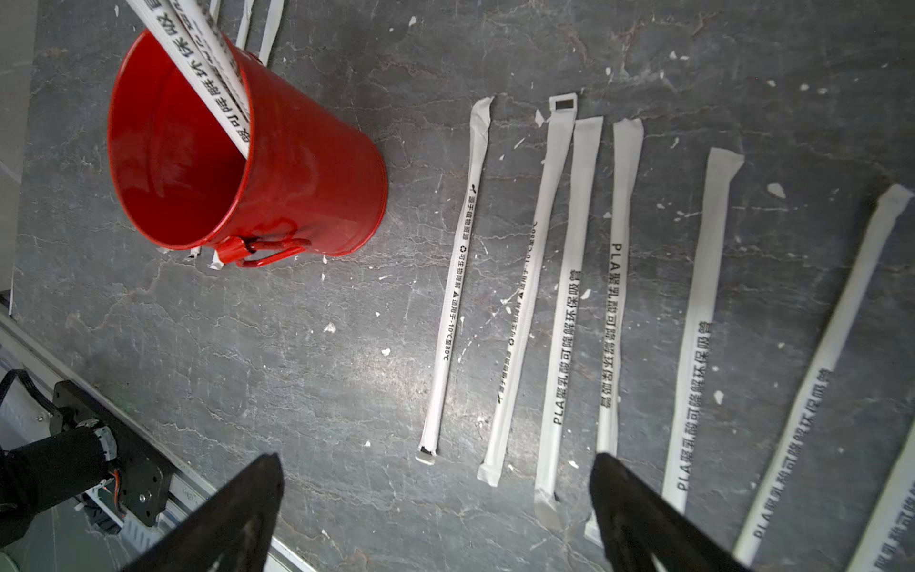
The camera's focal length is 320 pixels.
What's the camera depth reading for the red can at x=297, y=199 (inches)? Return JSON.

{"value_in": 6.2}

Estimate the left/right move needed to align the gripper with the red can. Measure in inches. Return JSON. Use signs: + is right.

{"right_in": -2.8}

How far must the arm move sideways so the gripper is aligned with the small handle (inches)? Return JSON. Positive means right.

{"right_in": -3.2}

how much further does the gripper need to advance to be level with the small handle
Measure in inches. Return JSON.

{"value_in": 4.1}

